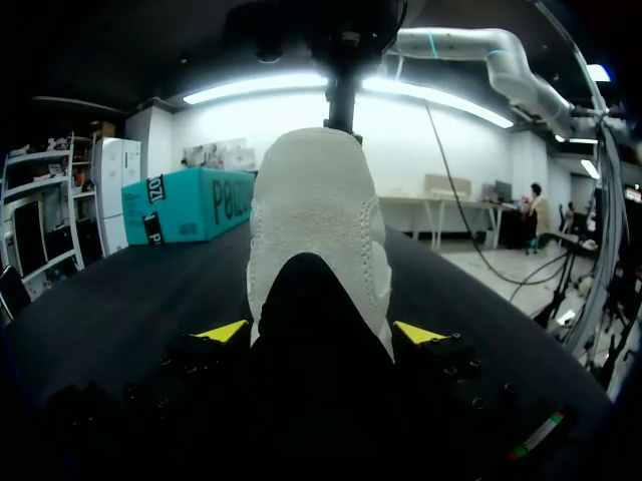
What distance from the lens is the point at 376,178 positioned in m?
2.966

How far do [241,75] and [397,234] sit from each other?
3.080 metres

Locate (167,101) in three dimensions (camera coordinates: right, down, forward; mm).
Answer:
(-2606, -2429, 2207)

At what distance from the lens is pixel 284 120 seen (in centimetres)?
274.8

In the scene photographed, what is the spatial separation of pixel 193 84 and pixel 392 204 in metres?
3.646

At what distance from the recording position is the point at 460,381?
0.046 metres

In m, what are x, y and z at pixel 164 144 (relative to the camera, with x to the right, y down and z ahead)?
(-2.667, -1.709, 2.540)

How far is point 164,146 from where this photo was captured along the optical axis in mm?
2548

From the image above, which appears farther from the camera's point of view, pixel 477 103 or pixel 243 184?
pixel 477 103

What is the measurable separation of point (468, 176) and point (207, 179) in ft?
13.097

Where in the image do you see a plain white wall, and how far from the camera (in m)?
(431,140), 2.835 m

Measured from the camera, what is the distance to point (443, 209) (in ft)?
8.957

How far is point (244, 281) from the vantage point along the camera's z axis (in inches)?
8.86

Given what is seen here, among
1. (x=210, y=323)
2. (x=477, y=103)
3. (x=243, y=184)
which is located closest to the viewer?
(x=210, y=323)

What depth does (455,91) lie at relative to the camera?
2.097 metres

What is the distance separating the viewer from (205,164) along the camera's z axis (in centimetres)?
284.4

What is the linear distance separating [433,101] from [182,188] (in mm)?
3937
